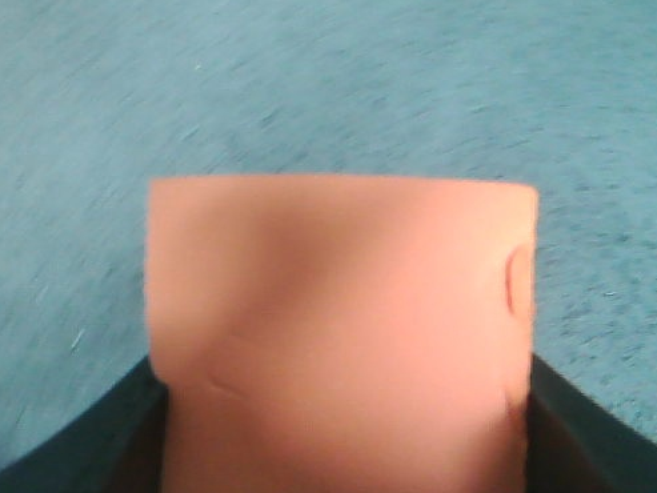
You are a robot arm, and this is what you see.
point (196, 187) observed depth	97 mm.
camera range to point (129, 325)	272 mm.
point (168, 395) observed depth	99 mm.
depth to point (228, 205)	97 mm.
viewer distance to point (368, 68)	305 mm.
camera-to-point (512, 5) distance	315 mm.
